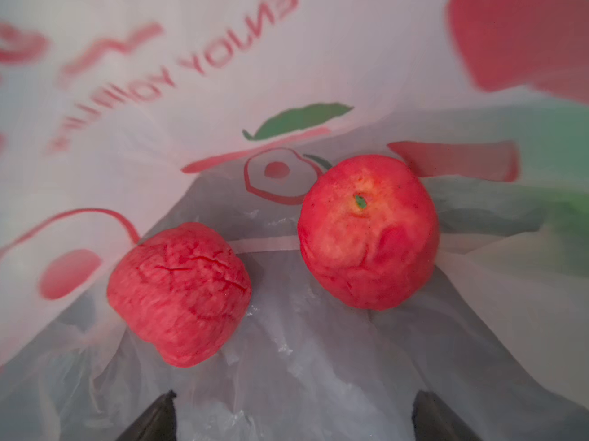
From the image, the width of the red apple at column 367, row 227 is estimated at 6.7 cm.
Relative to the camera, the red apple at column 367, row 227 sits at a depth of 13.9 cm.
